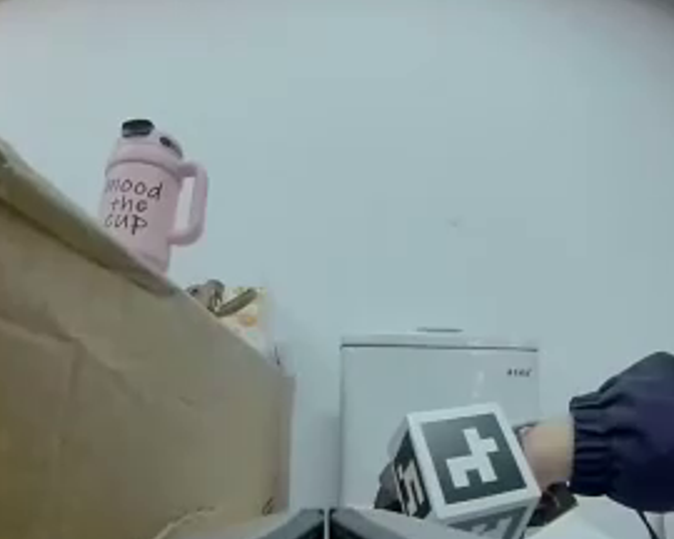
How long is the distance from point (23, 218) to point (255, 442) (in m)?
0.361

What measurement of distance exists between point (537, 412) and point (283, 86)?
1.084 meters

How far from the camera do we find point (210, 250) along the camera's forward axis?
3.017 feet

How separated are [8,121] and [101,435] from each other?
164.3 cm

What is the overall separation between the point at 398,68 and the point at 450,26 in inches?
12.67

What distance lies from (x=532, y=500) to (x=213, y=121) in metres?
1.153

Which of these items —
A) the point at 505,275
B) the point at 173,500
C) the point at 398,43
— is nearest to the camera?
the point at 173,500

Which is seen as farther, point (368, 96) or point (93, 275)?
point (368, 96)

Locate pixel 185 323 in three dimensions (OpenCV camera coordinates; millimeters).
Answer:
(-75, 25, 177)

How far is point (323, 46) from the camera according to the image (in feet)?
3.834

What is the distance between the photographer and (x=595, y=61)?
1218 millimetres

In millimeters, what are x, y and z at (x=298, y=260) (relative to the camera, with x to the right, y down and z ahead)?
(-93, -22, 914)

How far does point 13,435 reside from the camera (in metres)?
0.069

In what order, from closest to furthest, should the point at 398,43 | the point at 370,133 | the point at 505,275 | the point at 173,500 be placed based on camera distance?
the point at 173,500 < the point at 505,275 < the point at 370,133 < the point at 398,43

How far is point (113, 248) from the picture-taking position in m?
0.112

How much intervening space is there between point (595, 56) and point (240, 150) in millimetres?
1356

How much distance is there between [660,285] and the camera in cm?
93.0

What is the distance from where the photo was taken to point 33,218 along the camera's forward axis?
0.079m

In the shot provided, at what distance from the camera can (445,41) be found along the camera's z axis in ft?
3.917

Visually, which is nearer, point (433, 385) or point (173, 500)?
point (173, 500)

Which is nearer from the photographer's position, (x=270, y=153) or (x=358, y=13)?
(x=270, y=153)

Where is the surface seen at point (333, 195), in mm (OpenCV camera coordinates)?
(-9, -191, 977)

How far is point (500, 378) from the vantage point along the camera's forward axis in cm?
60.5
